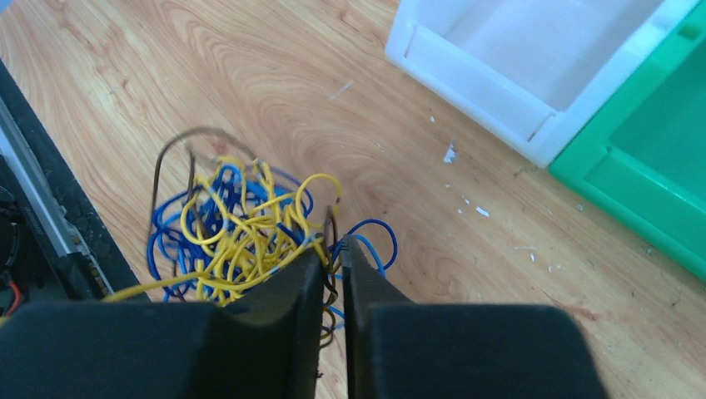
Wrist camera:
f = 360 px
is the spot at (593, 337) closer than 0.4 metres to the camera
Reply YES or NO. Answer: YES
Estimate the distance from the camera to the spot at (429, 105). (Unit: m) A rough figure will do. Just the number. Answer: 0.25
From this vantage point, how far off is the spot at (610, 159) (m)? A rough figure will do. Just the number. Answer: 0.17
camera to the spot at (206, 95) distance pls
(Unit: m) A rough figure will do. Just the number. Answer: 0.30
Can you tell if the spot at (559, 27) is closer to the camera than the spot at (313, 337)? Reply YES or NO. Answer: NO
